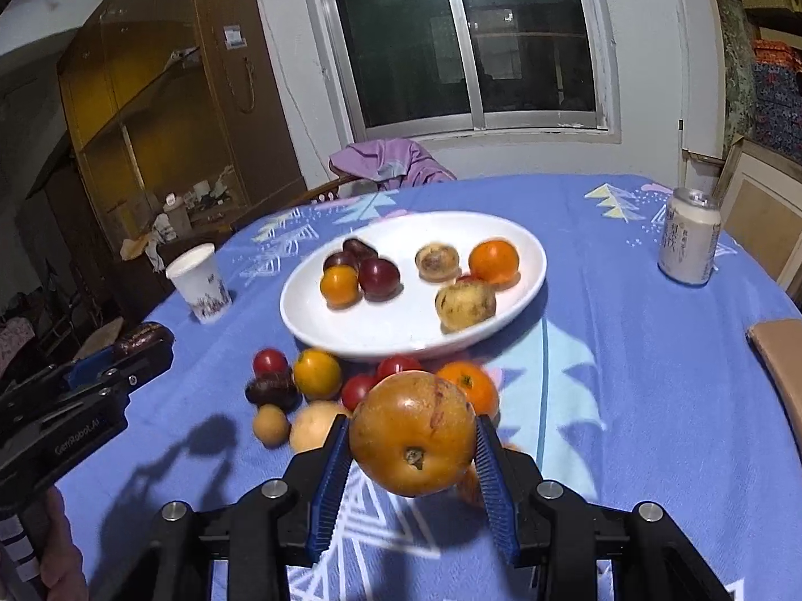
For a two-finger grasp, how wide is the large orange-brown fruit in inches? about 1.6in
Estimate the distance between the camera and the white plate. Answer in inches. about 11.8in
